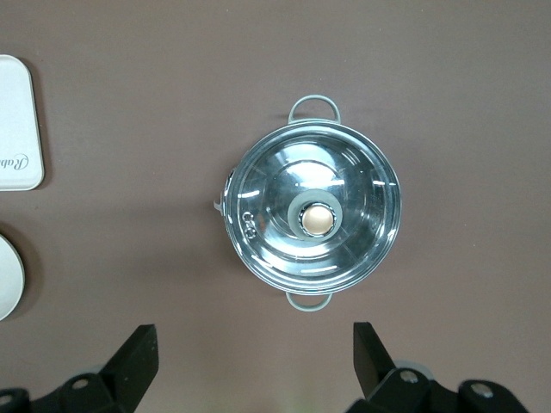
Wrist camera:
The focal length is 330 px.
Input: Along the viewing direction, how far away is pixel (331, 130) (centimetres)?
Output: 45.3 cm
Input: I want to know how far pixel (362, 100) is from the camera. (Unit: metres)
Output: 0.558 m
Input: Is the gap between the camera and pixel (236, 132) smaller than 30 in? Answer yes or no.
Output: yes
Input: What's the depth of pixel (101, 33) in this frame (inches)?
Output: 21.2 in
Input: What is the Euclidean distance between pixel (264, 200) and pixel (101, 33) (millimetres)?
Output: 382 mm
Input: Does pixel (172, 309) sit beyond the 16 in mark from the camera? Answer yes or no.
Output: yes
